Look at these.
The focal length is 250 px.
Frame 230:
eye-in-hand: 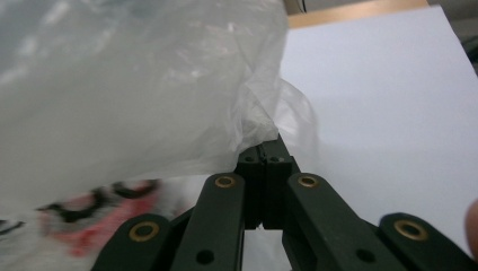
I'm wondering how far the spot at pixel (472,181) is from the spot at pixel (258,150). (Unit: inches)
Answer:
5.9
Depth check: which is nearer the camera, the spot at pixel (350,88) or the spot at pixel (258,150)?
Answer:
spot at pixel (258,150)
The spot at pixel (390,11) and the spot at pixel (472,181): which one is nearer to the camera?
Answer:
spot at pixel (472,181)
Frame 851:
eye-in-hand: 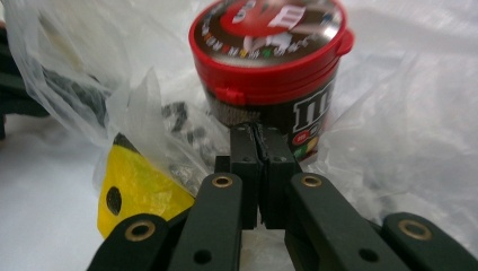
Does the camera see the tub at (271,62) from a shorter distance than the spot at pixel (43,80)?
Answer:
Yes.
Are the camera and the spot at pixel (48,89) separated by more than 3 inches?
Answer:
Yes.
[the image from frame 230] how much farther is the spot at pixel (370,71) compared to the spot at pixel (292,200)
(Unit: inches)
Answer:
7.0
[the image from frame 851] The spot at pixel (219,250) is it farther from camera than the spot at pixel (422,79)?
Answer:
No.
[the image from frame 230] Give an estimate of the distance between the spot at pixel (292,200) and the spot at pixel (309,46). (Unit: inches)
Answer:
11.3
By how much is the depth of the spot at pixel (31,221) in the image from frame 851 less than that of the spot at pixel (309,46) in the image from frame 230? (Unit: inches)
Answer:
6.5
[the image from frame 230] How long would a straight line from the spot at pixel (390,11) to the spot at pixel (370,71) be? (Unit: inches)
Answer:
6.8
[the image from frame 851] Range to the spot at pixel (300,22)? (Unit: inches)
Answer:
3.8
